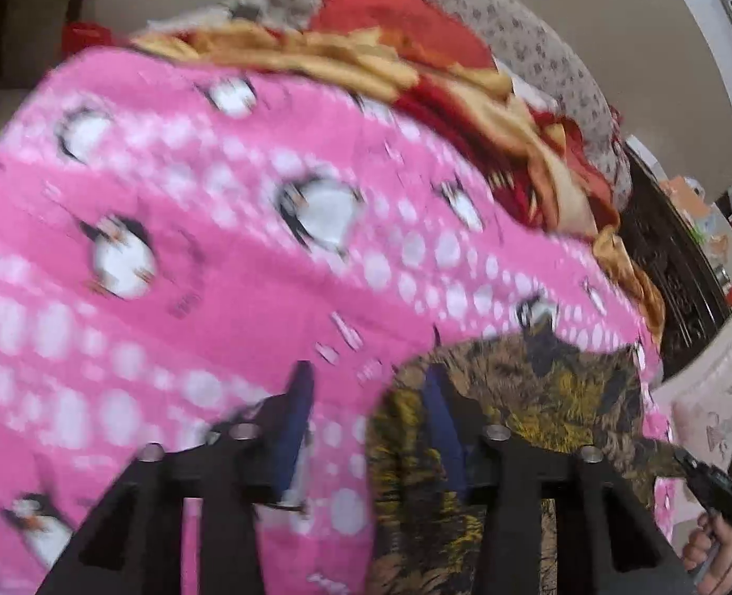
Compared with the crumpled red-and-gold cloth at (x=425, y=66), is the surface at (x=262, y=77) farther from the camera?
no

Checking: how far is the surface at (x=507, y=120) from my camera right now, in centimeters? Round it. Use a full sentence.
The surface at (x=507, y=120) appears at a camera distance of 29cm.

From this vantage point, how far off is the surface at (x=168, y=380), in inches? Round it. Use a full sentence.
Measured from the camera, the surface at (x=168, y=380) is 4in away.

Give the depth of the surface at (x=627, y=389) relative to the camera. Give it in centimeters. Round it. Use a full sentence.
Along the camera's viewing axis, the surface at (x=627, y=389) is 26cm out.

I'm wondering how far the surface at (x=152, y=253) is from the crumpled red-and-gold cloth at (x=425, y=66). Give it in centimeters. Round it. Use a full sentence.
The 3D distance between the crumpled red-and-gold cloth at (x=425, y=66) and the surface at (x=152, y=253) comes to 39cm.

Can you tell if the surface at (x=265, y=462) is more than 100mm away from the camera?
no

